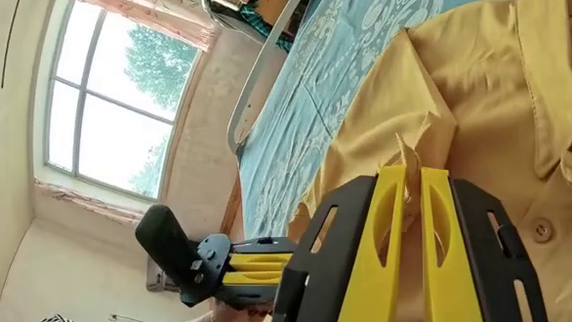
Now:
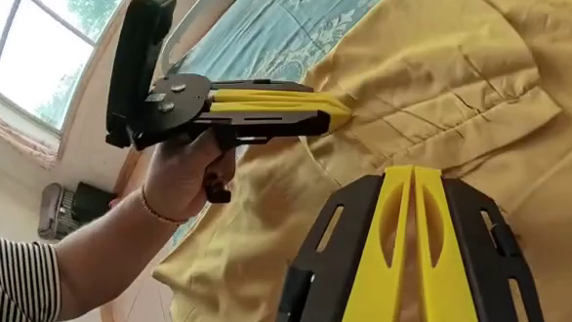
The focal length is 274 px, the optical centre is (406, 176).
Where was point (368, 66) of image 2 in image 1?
[354, 160]
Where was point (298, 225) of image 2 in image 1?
hidden
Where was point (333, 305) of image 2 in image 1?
on the gripper
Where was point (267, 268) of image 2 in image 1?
out of view
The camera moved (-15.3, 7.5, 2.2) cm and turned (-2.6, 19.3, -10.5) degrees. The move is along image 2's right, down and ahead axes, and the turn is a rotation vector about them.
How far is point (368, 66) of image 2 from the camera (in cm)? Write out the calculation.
Same point in image 1: (354, 160)
Lens distortion: small
Without the rotation = (354, 160) rotated by (2.6, -19.3, 10.5) degrees = (253, 125)
Parallax in x = 253 - 368 = -115 px
Pixels from centre = 253 - 406 = -153 px
Depth = (focal length * move right - pixels from centre * move ahead) / parallax = (274 * (-15.3) - (-153) * 2.2) / (-115) = (-4192.2 - (-336.6)) / (-115) = -3855.6 / (-115) = 33.5 cm
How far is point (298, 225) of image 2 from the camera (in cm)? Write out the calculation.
Same point in image 1: hidden, so can't triangulate
Depth ~ 29.9 cm
